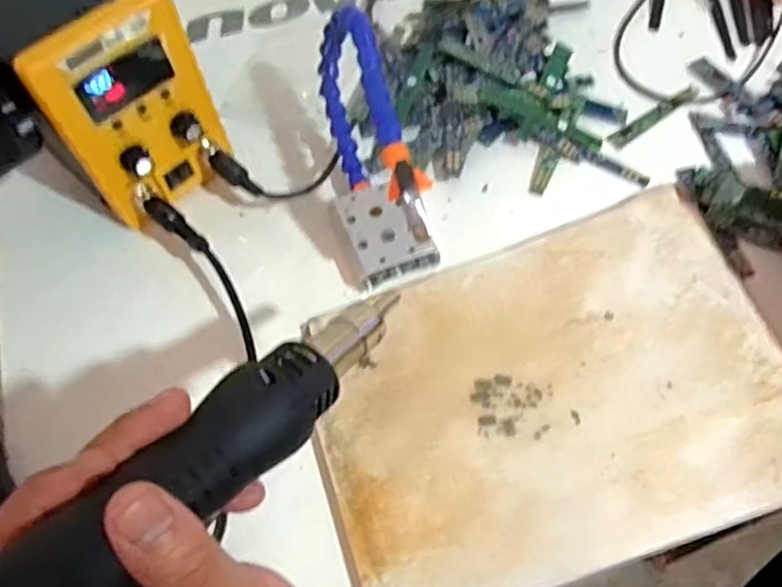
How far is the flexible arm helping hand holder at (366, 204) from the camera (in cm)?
43.0
